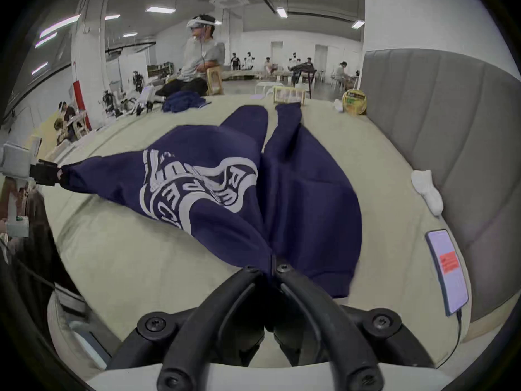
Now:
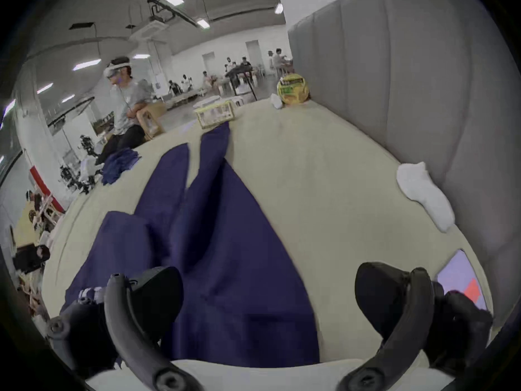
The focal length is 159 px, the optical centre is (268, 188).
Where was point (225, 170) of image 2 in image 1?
[301, 130]
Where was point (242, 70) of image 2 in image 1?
[307, 69]
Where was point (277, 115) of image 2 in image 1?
[338, 115]
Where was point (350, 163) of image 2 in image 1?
[383, 159]
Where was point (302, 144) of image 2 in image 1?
[354, 138]
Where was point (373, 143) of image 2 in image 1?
[401, 157]
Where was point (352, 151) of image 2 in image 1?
[386, 155]
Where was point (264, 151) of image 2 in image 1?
[328, 132]
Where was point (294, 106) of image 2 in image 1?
[351, 114]
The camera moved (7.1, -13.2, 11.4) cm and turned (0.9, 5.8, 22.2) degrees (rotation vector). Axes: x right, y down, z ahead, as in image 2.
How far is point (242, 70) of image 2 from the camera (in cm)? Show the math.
In image 1: (307, 69)
Lens distortion: too large to triangulate
Estimated depth ≈ 222.3 cm
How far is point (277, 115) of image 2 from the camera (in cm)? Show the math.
In image 1: (338, 115)
Lens distortion: too large to triangulate
Estimated depth ≈ 52.0 cm
